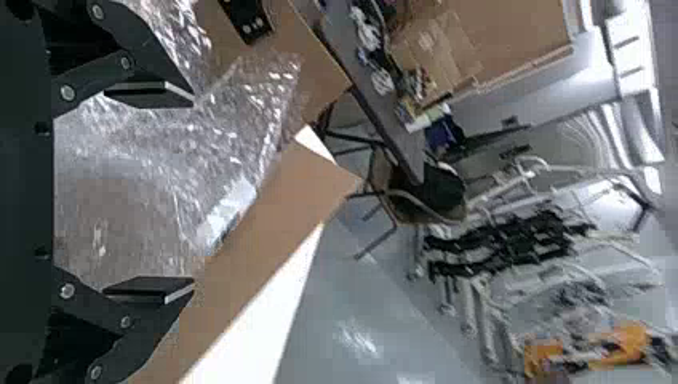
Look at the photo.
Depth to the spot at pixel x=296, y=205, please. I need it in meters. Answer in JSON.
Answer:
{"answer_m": 0.277}
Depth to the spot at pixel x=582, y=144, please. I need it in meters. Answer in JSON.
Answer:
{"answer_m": 4.623}
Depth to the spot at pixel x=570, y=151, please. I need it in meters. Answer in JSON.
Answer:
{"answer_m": 4.681}
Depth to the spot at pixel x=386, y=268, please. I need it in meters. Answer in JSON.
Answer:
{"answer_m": 2.641}
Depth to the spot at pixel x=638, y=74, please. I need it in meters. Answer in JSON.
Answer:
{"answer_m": 3.675}
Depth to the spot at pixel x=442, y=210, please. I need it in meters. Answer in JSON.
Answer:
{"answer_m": 1.869}
